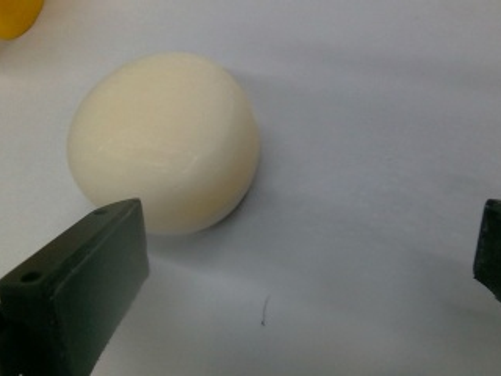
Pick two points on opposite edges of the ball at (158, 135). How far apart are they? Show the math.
Actual size ≈ 6.7 cm
Edges: (87, 97), (251, 184)
Size in pixels = √((251 - 87)² + (184 - 97)²) = 186 px
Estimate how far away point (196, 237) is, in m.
0.14
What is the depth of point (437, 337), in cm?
11.3
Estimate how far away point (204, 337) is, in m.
0.12
